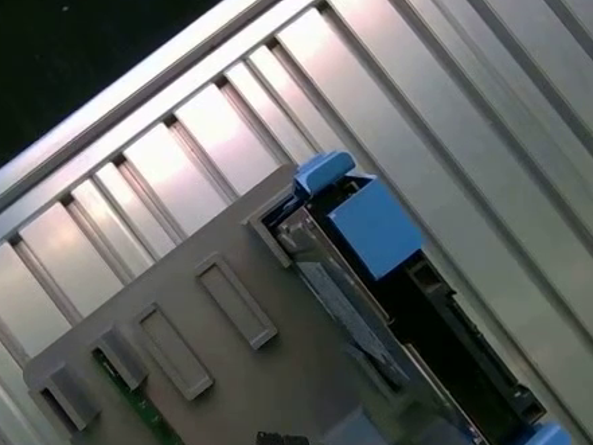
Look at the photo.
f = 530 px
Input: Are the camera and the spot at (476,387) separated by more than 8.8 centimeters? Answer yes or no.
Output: yes
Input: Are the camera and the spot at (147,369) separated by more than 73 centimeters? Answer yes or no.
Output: no
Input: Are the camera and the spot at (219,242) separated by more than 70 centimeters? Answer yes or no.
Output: no
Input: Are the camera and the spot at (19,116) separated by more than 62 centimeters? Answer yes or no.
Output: yes
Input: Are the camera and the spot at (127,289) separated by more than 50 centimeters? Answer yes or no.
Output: no
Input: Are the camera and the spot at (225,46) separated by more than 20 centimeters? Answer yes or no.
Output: yes
